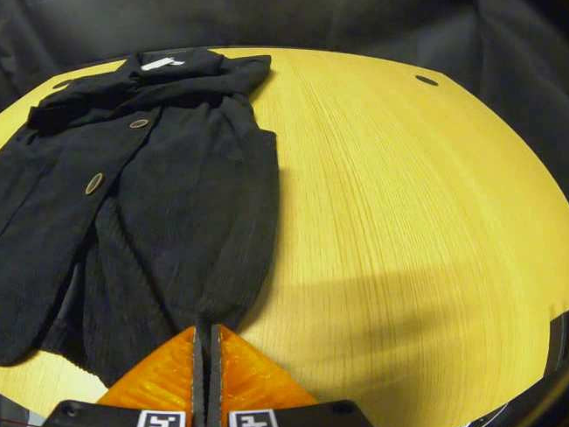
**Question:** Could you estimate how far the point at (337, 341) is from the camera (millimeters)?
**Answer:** Approx. 141 millimeters

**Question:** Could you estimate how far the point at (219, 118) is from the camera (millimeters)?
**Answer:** Approx. 271 millimeters

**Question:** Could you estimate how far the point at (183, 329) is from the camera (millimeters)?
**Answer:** Approx. 129 millimeters

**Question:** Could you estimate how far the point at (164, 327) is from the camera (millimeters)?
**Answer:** Approx. 123 millimeters

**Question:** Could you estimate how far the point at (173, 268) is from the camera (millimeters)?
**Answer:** Approx. 151 millimeters

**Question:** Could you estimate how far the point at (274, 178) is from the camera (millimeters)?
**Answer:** Approx. 208 millimeters

